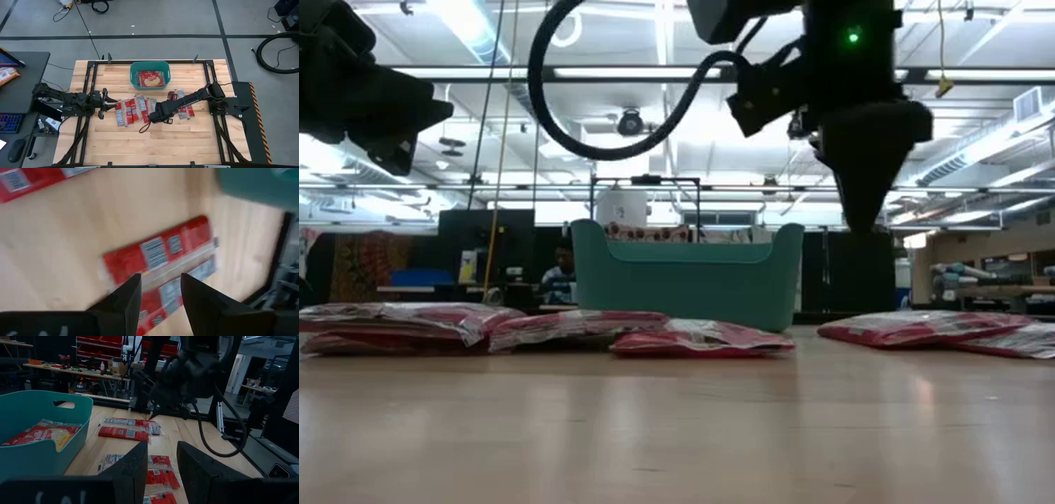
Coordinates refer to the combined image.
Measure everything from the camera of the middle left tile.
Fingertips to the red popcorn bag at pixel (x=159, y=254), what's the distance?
I'd put it at 0.09 m.
